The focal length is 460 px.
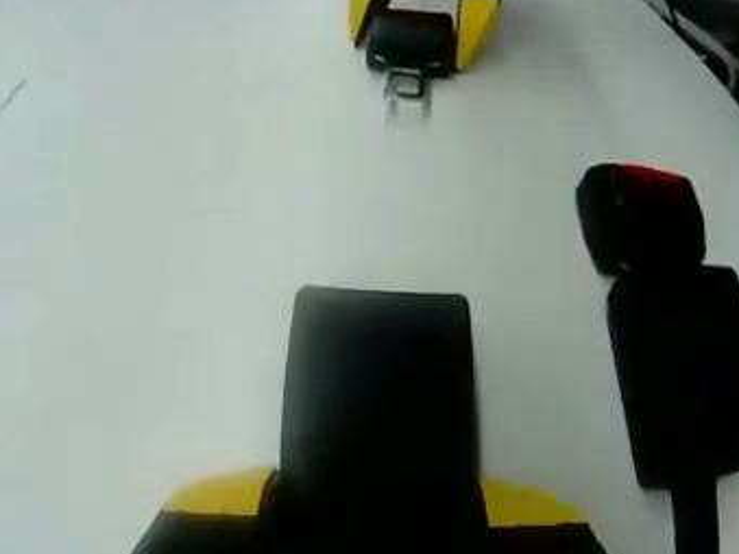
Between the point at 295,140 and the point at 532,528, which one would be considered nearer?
the point at 532,528

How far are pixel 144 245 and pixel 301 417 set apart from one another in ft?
0.38

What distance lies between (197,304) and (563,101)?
226 millimetres

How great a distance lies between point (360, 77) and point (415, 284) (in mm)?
142

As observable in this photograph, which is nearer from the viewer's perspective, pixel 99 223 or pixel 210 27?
pixel 99 223

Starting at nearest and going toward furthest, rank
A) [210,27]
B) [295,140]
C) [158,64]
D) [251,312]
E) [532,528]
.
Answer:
[532,528]
[251,312]
[295,140]
[158,64]
[210,27]

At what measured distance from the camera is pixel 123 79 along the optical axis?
25.5 cm

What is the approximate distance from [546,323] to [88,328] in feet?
0.57

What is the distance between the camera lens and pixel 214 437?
5.31 inches

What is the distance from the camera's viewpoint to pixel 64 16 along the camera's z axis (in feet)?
1.13

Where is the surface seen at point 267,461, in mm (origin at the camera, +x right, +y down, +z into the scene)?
(-31, 57, 132)

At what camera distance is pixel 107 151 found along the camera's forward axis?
0.21m

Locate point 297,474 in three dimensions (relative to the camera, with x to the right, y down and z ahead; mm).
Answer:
(-16, 45, 98)

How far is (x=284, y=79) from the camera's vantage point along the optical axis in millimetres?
245

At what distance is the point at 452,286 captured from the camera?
168mm

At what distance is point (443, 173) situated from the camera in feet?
0.66

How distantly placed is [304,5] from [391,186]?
0.21 m

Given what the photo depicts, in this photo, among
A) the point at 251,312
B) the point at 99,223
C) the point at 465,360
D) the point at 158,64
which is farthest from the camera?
the point at 158,64

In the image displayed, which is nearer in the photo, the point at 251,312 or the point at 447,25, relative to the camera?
the point at 251,312

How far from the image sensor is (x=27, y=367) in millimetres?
143

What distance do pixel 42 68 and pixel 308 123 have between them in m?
0.26

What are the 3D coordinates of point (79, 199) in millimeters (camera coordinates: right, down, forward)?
(-143, -37, 193)

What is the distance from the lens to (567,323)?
0.16m
